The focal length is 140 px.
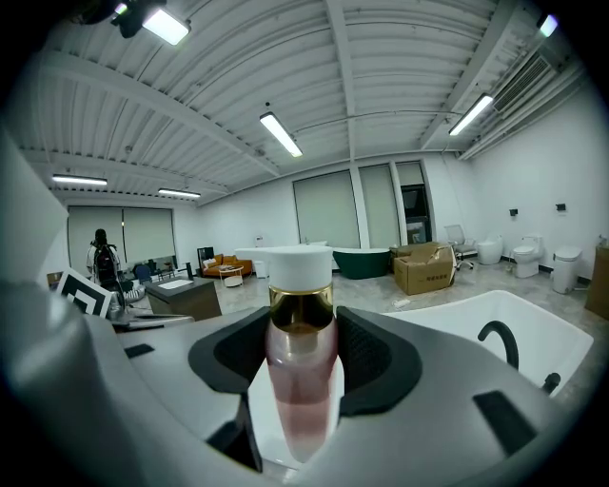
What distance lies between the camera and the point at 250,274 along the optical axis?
13.816 feet

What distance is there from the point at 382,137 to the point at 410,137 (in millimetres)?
702

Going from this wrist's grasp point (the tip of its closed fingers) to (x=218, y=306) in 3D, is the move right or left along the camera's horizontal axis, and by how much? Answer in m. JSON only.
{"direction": "left", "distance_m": 0.832}

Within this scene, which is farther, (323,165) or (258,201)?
(258,201)

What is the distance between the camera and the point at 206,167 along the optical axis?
105.60 inches

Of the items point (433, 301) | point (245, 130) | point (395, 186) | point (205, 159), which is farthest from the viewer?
point (395, 186)

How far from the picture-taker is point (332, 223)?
3550mm

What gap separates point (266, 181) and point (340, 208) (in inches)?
82.54

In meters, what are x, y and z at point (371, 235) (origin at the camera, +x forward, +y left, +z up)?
(3.278, -1.596, 0.169)

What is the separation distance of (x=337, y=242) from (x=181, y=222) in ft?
17.624

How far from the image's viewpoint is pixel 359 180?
3.190 meters

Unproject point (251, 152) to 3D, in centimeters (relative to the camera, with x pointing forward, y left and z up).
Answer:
(240.6, 102.2, 172.1)

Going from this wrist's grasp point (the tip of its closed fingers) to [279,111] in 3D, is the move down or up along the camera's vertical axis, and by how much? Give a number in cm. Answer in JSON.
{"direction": "up", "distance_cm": 192.8}

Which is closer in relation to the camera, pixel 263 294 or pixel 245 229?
pixel 263 294

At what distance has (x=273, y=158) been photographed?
2.964 meters

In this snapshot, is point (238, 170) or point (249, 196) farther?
point (249, 196)

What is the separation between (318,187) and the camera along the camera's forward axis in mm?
3585

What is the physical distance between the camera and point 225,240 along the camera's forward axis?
451.9 cm

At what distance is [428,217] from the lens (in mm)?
2881

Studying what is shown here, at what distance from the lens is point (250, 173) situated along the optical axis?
3.520 m

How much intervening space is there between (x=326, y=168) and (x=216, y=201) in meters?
3.891

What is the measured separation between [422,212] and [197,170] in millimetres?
5464

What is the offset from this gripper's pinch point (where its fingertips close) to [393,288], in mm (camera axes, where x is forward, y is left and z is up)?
(1948, -1430, -694)

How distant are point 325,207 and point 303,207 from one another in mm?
610

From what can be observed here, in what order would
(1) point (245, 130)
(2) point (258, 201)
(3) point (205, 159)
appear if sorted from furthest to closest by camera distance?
(2) point (258, 201) > (3) point (205, 159) > (1) point (245, 130)

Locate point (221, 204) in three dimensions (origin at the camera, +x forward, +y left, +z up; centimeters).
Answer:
(448.3, 289.5, 132.9)

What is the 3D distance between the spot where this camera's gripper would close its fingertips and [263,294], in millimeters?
2816
